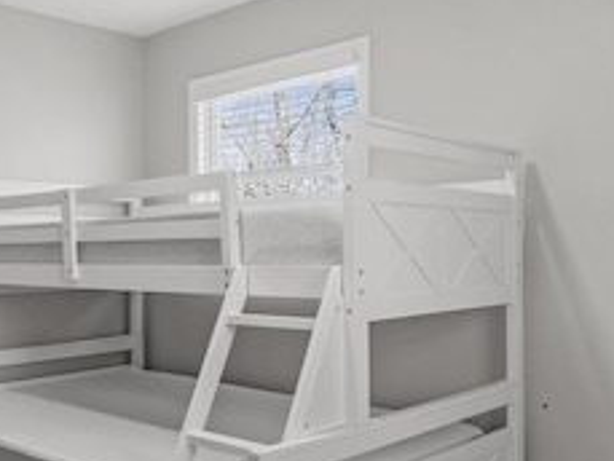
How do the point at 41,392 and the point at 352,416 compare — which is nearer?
the point at 352,416

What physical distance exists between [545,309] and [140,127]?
7.31 ft

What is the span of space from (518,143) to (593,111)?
0.25 metres

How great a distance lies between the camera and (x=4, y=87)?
351 cm

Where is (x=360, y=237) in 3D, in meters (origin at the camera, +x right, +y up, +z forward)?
(0.12, -0.02, 2.10)

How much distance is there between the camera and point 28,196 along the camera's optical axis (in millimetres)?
3105

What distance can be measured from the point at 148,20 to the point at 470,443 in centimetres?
247

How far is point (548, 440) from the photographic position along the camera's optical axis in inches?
115

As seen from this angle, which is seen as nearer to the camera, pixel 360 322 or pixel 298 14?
pixel 360 322

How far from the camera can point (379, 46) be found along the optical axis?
334cm

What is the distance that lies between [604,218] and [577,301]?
0.28 m

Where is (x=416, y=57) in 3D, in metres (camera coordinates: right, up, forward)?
(0.38, 0.64, 3.25)

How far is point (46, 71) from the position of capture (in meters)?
3.71

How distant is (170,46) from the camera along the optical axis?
13.5 feet

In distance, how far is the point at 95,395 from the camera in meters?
3.25

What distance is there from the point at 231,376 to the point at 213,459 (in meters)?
1.46

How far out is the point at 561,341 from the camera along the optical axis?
290 centimetres

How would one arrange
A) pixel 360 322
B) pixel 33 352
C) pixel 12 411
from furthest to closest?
1. pixel 33 352
2. pixel 12 411
3. pixel 360 322

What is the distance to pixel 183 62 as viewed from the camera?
4.03 meters

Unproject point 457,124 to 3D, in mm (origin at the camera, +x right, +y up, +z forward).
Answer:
(510, 376, 3155)

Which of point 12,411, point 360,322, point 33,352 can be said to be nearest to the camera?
point 360,322

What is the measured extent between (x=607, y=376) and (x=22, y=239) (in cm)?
212
